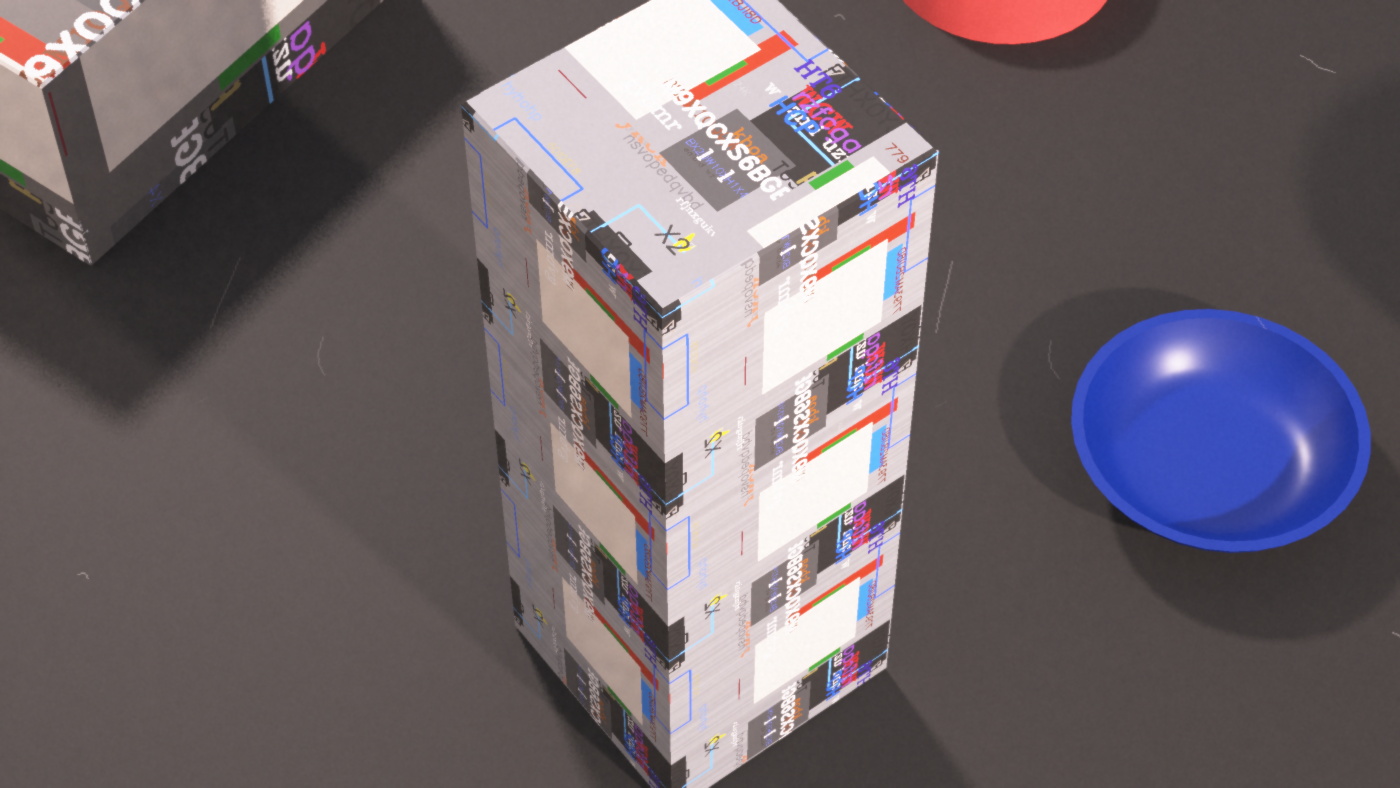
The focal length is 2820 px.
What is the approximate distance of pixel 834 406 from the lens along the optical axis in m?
0.588

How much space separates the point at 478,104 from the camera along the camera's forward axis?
550 mm

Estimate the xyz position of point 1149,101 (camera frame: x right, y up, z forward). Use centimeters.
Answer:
(13.0, 8.4, 81.3)

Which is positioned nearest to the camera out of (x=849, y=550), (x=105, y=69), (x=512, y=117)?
(x=512, y=117)

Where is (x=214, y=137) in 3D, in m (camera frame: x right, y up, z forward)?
(-0.137, 0.072, 0.797)

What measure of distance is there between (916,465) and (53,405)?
0.229 m

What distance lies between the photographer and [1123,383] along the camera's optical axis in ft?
2.432

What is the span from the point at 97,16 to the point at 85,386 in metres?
0.099

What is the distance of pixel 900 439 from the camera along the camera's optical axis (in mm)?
619

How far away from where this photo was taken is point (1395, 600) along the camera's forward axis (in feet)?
2.340

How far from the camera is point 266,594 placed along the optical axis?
0.715 meters

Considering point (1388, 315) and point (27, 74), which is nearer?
point (27, 74)

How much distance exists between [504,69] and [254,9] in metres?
0.078

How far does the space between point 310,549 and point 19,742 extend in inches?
3.43

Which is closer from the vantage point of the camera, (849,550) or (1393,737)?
(849,550)

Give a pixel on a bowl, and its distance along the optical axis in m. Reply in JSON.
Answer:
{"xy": [1221, 430], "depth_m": 0.739}

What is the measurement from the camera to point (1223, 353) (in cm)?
74.7

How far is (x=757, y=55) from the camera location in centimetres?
55.8
